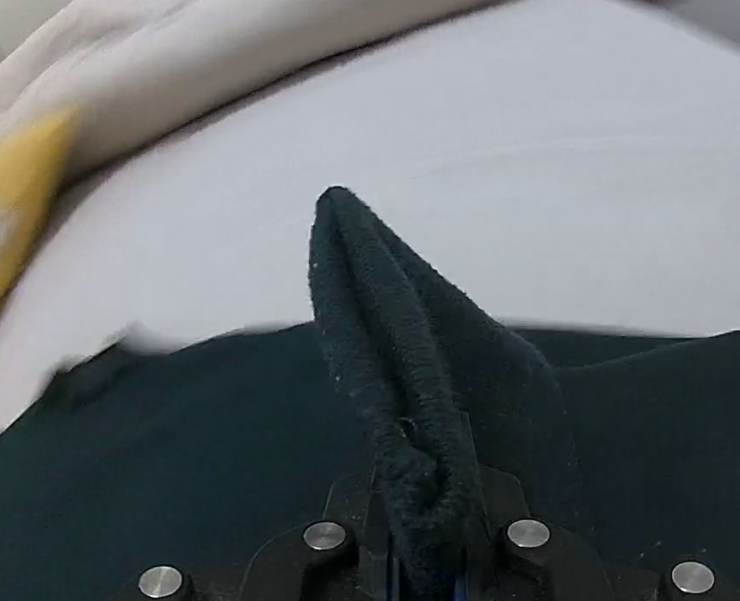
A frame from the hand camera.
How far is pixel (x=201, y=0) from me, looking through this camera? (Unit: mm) 662 millimetres
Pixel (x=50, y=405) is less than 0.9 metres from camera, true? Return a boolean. true
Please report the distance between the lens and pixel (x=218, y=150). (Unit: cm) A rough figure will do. 60 centimetres
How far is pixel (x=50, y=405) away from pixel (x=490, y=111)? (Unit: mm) 454 millimetres
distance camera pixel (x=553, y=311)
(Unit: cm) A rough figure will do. 27 centimetres
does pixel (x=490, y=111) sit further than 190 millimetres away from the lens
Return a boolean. true
